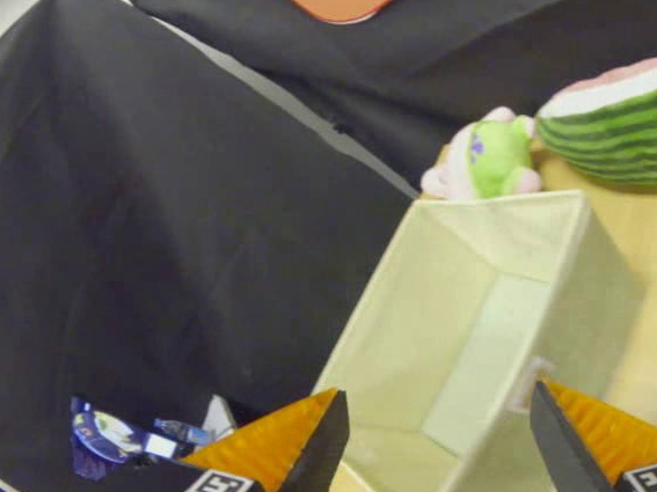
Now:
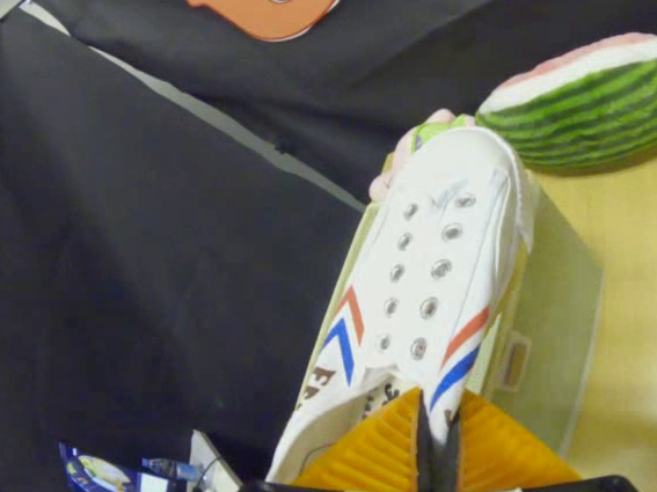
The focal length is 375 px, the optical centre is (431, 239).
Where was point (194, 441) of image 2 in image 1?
[212, 407]
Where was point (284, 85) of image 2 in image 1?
[347, 67]
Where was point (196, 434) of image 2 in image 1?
[215, 400]
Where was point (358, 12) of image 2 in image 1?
[424, 1]
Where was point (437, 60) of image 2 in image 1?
[504, 56]
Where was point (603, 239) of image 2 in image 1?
[648, 263]
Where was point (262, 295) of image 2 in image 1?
[304, 273]
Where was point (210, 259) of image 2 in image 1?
[256, 234]
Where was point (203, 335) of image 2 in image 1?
[239, 306]
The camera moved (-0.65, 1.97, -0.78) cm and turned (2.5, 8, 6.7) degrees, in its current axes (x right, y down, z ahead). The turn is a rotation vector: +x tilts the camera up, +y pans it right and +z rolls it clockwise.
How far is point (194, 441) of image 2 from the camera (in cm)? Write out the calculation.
Same point in image 1: (212, 407)
Lens distortion: too large to triangulate
Estimated depth ~ 57.9 cm
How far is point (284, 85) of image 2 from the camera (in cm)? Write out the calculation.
Same point in image 1: (347, 67)
Lens distortion: too large to triangulate
Estimated depth ~ 68.9 cm
